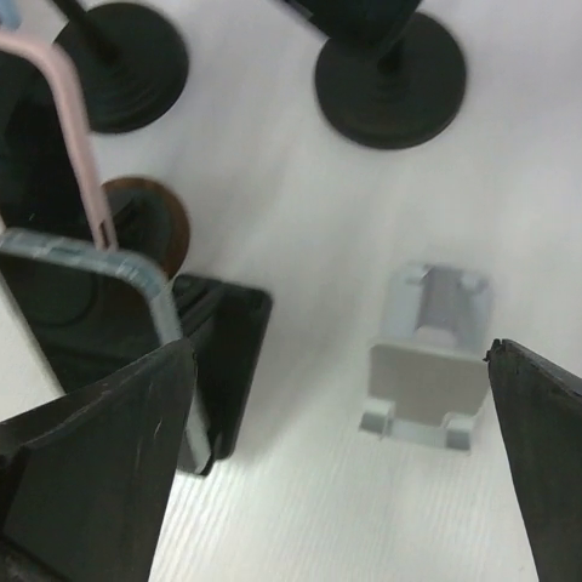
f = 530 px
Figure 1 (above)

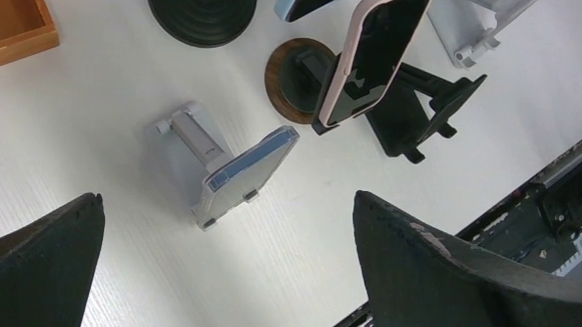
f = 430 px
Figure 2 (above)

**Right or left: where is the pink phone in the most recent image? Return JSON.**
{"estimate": "right"}

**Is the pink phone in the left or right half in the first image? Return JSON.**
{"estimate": "left"}

